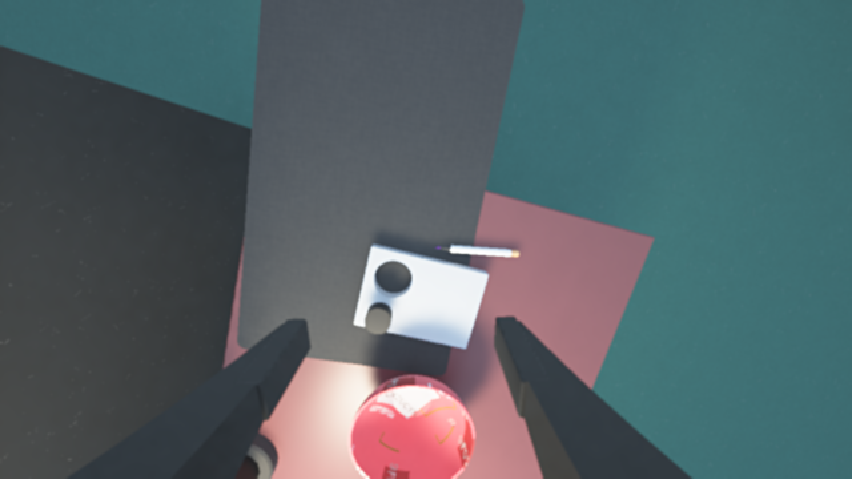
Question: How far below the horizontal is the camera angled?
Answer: roughly 79 deg

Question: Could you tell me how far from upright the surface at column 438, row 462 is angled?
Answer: roughly 25 deg

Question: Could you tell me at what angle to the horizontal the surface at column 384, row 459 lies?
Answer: roughly 63 deg

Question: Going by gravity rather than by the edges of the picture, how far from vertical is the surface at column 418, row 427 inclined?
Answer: roughly 51 deg

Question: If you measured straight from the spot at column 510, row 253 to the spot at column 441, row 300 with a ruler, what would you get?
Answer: roughly 10.7 cm

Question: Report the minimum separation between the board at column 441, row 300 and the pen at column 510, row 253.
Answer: roughly 1.5 cm

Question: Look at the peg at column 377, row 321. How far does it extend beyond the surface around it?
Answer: roughly 2.1 cm

